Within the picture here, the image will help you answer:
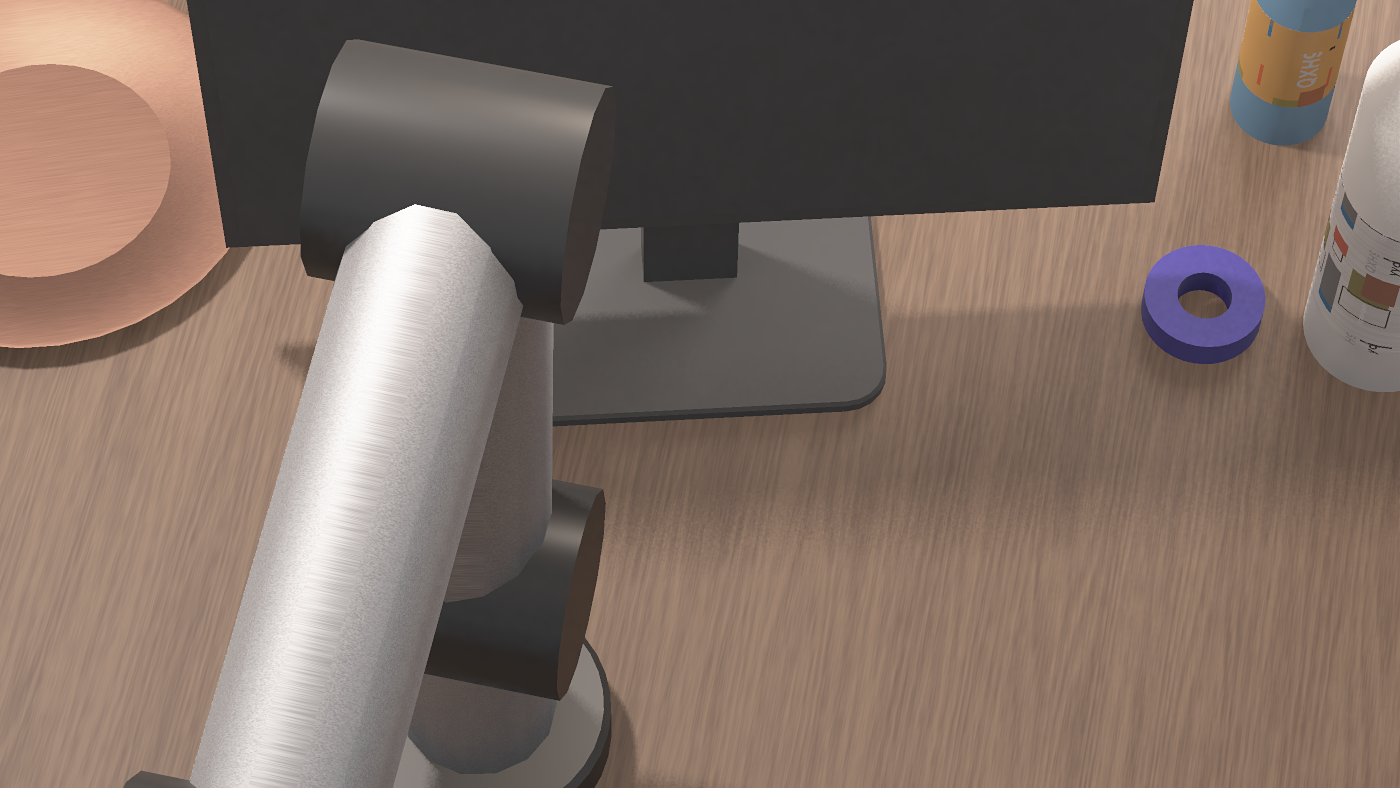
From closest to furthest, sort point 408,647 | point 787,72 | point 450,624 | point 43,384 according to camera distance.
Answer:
point 408,647
point 450,624
point 787,72
point 43,384

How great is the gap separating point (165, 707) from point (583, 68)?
0.424 meters

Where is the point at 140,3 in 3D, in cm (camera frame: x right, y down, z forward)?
(-34.1, -23.8, 246.5)

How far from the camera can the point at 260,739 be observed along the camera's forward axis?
167.5cm

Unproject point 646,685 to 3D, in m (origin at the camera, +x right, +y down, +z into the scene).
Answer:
(-0.030, 0.162, 2.245)

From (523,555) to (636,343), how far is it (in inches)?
14.36

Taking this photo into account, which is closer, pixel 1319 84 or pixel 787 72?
pixel 787 72

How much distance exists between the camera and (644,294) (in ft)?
7.766

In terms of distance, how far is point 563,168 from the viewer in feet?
5.785

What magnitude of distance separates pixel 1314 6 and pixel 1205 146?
147 millimetres

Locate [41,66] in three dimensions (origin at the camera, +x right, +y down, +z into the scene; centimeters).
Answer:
(-40.0, -19.9, 245.4)

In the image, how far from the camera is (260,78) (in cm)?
215.6

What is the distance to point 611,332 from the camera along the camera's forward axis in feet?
7.720

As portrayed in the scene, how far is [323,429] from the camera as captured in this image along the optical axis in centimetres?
173.6

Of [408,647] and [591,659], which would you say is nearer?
[408,647]

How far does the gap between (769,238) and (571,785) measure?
0.386 m

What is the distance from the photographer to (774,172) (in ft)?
7.431

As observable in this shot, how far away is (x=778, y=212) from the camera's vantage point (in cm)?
230.1

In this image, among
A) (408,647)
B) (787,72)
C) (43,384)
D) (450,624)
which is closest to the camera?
(408,647)

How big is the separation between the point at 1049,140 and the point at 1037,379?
6.45 inches

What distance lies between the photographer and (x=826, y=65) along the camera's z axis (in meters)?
2.181

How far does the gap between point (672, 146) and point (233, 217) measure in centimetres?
25.2

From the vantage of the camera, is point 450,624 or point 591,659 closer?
point 450,624
